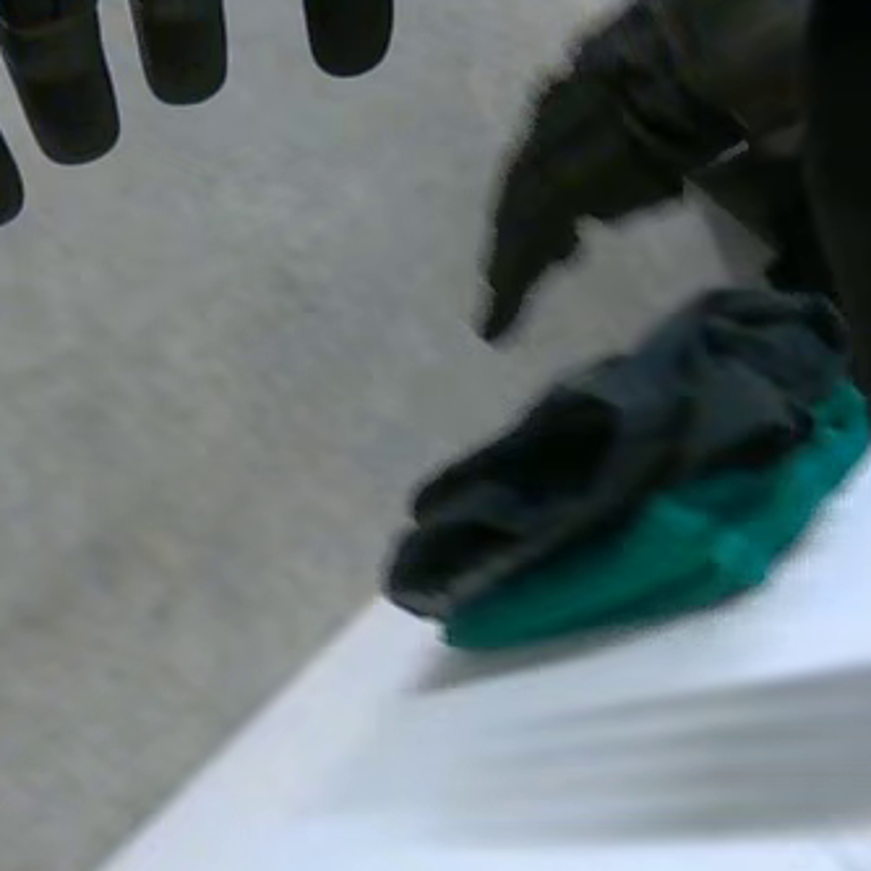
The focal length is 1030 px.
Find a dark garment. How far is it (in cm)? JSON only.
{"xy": [718, 392], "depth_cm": 48.0}
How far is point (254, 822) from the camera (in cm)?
57.0
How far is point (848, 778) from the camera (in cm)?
33.1
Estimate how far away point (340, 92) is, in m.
1.062
